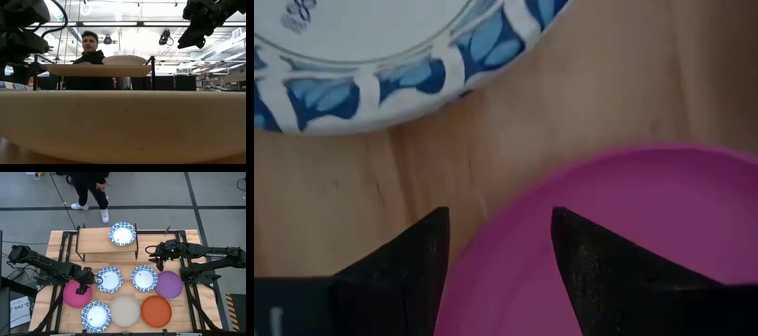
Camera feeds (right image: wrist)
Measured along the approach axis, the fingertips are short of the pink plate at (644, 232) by 29 mm.
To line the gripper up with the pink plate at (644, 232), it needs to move 69 mm right.
